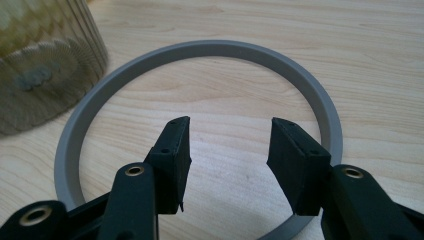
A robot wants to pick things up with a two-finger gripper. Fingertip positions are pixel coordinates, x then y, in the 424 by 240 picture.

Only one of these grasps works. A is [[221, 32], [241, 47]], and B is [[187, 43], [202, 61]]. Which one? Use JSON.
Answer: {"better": "B", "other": "finger_hits_object"}

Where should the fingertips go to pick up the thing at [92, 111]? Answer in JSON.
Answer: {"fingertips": [[242, 72], [276, 45]]}

